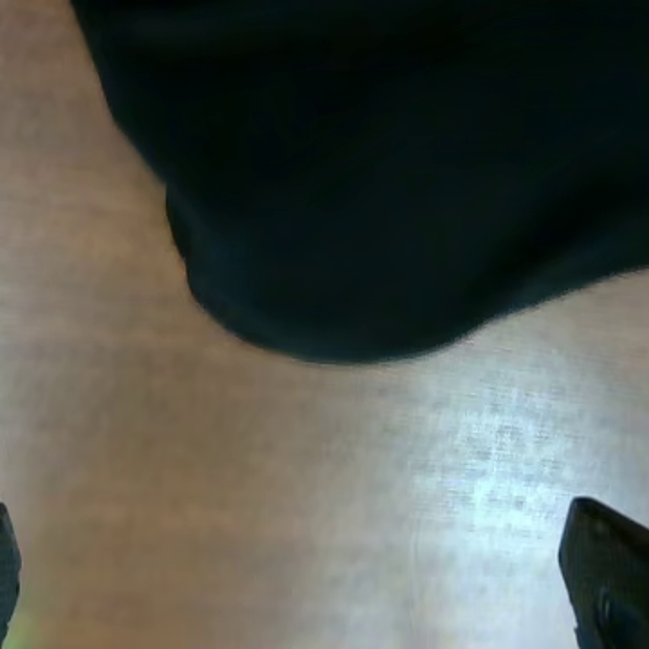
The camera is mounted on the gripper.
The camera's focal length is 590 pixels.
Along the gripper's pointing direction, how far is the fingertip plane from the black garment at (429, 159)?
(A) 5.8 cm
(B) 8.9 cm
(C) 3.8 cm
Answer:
(A)
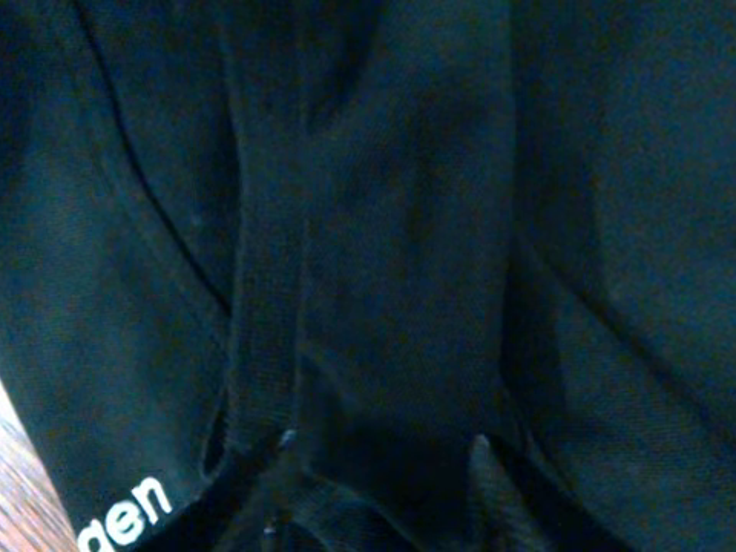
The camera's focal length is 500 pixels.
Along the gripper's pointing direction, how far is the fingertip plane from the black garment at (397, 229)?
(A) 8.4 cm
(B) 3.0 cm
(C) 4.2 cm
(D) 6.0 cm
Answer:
(C)
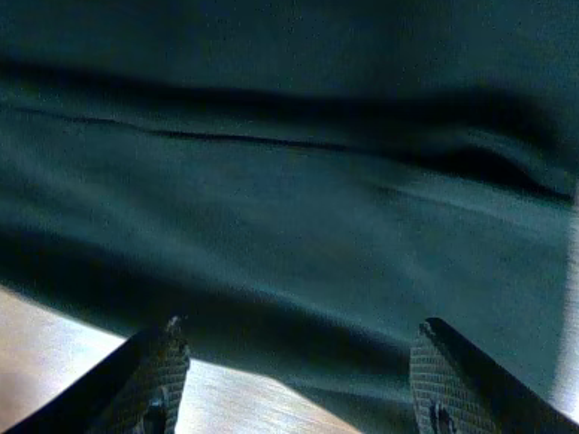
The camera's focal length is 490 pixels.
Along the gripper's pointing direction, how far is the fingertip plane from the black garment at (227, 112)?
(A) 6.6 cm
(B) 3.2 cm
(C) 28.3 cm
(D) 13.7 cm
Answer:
(A)
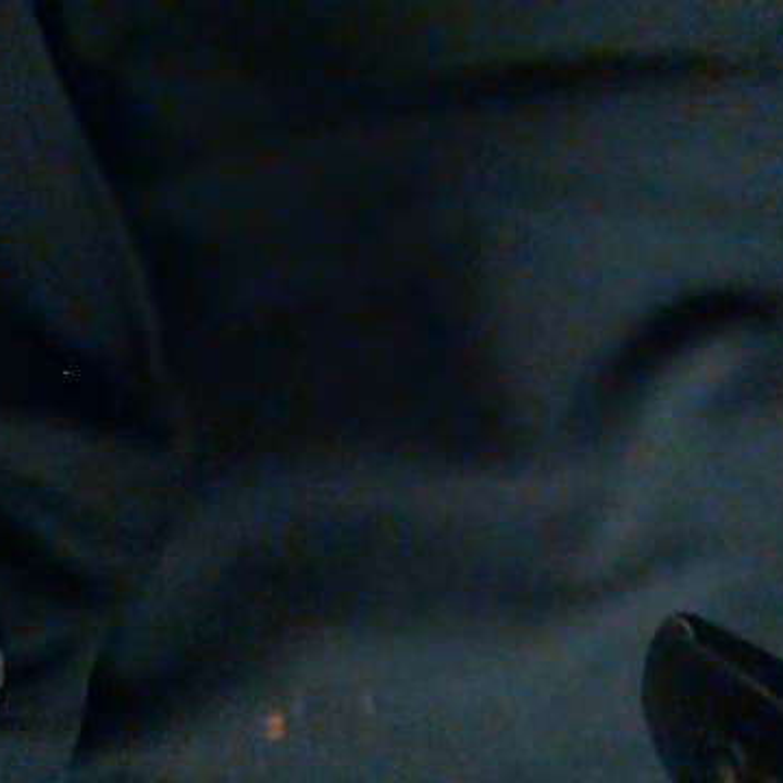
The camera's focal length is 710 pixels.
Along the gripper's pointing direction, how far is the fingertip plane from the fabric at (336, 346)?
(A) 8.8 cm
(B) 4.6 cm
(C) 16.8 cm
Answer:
(B)
